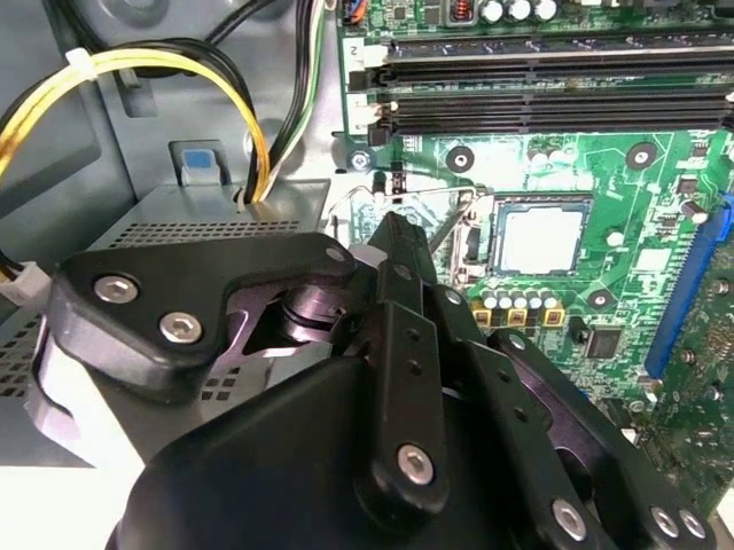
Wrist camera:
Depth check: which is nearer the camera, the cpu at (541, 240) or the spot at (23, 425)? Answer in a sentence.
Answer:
Between the spot at (23, 425) and the cpu at (541, 240), the nearer to the camera turns out to be the spot at (23, 425).
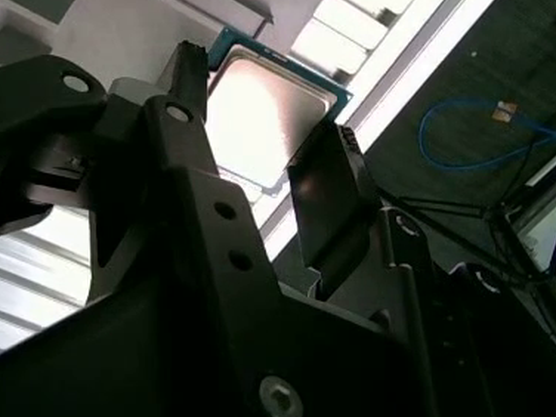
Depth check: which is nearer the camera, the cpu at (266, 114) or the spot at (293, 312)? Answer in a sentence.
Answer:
Between the spot at (293, 312) and the cpu at (266, 114), the nearer to the camera turns out to be the spot at (293, 312).
